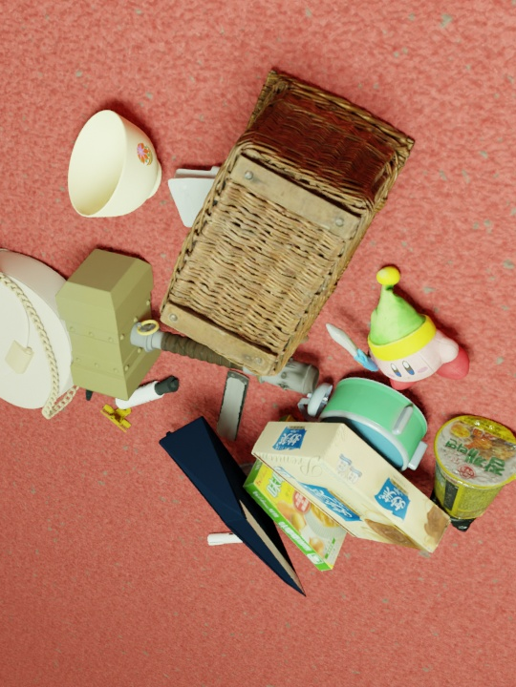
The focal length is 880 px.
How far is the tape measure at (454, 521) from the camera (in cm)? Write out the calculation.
Endpoints: (429, 497), (470, 526)
True span ≈ 6.3 cm
Span in the image = √((470 − 429)² + (526 − 497)²) = 50 px
Depth = focal length × true span ÷ span in the image = 880 × 6.3 ÷ 50 = 110.9 cm
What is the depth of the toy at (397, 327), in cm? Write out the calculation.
Endpoints: (375, 276), (468, 370)
True span ≈ 14.7 cm
Span in the image = √((468 − 375)² + (370 − 276)²) = 132 px
Depth = focal length × true span ÷ span in the image = 880 × 14.7 ÷ 132 = 98.0 cm
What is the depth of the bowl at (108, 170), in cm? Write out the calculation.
Endpoints: (110, 109), (110, 217)
True span ≈ 12.2 cm
Span in the image = 217 − 109 = 108 px
Depth = focal length × true span ÷ span in the image = 880 × 12.2 ÷ 108 = 99.4 cm
